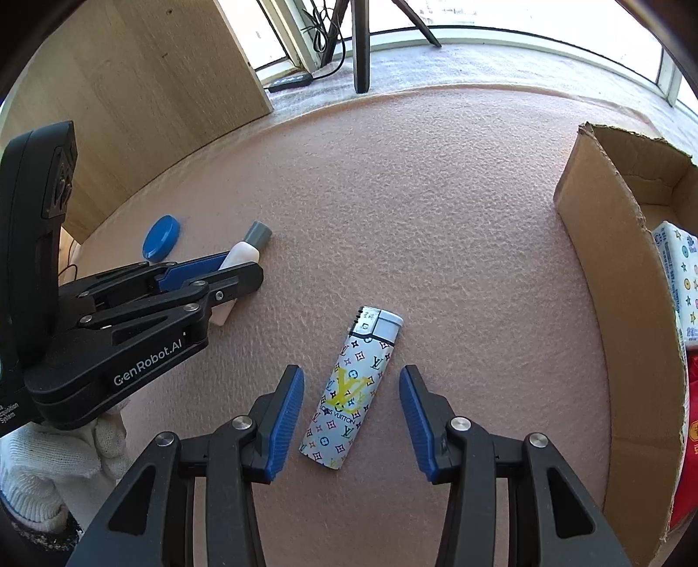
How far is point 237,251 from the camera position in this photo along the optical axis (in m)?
0.155

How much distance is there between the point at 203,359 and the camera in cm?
16.2

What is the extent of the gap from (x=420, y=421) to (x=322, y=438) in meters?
0.057

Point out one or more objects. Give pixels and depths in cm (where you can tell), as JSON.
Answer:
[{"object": "patterned lighter", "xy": [349, 388], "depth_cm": 12.1}, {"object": "cardboard box", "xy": [620, 305]}]

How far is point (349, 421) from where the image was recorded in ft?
0.385

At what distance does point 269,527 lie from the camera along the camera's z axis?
0.370ft

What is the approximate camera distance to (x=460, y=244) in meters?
0.141

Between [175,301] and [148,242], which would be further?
[148,242]

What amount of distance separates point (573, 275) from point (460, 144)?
0.124m

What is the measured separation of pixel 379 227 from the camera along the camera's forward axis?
158 millimetres

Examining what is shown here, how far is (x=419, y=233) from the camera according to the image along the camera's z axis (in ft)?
0.489

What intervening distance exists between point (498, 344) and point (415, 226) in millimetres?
81

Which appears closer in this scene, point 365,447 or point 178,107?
point 365,447

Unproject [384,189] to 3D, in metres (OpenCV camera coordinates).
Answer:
(0.022, -0.075, 0.167)

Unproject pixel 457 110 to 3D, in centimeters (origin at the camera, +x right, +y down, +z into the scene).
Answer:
(9.4, -16.9, 17.9)

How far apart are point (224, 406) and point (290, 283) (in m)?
0.088

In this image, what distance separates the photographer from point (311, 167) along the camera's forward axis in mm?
194

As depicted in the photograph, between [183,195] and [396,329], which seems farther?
[183,195]
